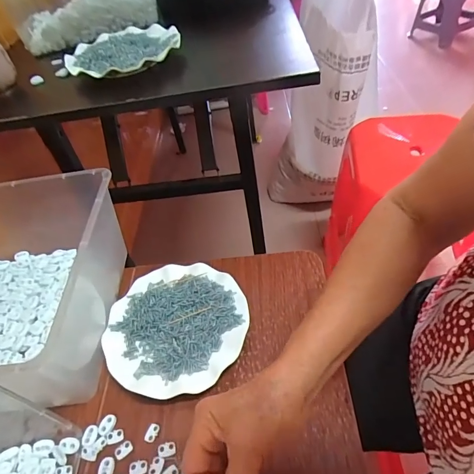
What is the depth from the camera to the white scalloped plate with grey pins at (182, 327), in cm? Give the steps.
Edges: (103, 332), (247, 332)
True span across the view ~ 18.7 cm
Apparent span = 247 - 103 = 144 px
Focal length ~ 370 px
Depth = focal length * true span / apparent span = 370 * 18.7 / 144 = 48.0 cm
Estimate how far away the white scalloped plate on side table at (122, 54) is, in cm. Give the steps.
Edges: (64, 66), (181, 37)
True span across the view ~ 19.3 cm
Apparent span = sqrt((181 - 64)**2 + (66 - 37)**2) = 121 px
Depth = focal length * true span / apparent span = 370 * 19.3 / 121 = 59.0 cm
